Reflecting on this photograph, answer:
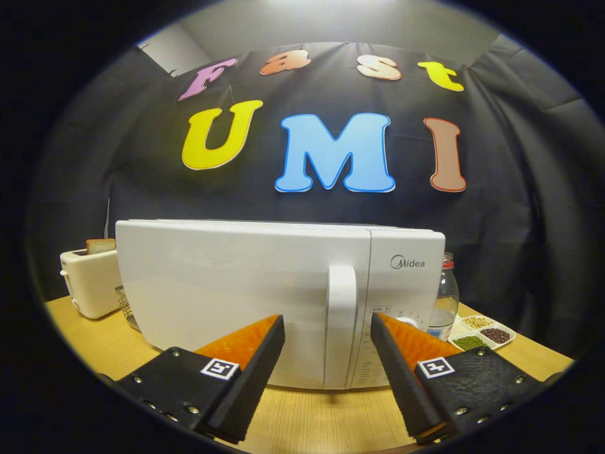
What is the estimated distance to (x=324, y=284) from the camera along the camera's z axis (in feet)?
0.522

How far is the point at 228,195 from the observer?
22.54 inches

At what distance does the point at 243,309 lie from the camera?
16.8 cm

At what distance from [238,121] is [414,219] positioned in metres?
0.653

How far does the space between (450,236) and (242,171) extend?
65.2 cm

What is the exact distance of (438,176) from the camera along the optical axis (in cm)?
49.0

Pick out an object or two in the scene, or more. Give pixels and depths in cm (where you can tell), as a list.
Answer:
- boxy white microwave oven (275,297): 16.4 cm
- cream-coloured toaster (89,282)
- light wooden table (312,423)
- red lid (448,264): 18.5 cm

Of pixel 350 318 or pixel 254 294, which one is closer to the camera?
pixel 350 318

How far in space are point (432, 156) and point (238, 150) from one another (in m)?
0.581

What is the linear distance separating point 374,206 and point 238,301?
17.42 inches

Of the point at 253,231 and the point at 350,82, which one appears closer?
the point at 253,231

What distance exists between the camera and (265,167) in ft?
1.827

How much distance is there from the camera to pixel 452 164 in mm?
484

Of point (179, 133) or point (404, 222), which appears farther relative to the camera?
point (179, 133)

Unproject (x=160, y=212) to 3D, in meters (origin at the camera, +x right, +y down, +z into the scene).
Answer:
(-0.511, -0.063, 0.606)

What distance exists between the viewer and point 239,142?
0.574m

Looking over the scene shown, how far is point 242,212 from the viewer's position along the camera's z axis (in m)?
0.565

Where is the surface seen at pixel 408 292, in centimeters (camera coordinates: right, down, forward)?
(9.1, 6.6, 15.4)
